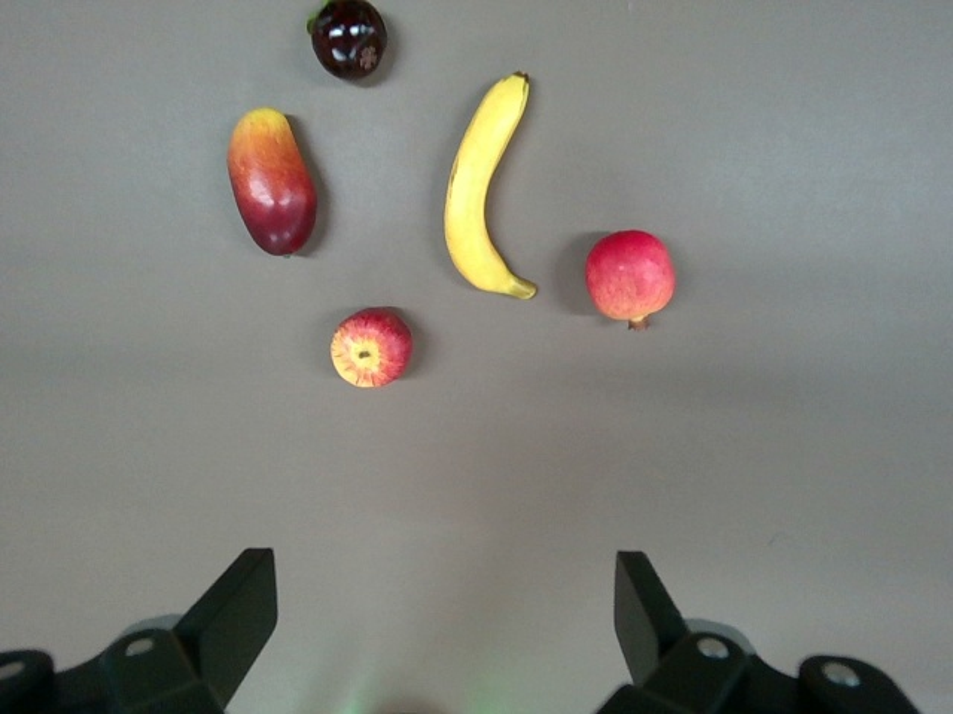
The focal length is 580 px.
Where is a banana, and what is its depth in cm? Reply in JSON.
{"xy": [495, 122], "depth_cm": 47.8}
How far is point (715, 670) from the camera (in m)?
0.098
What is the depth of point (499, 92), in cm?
47.6
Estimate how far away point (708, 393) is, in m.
0.571
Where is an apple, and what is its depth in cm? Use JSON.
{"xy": [373, 345], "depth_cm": 49.8}
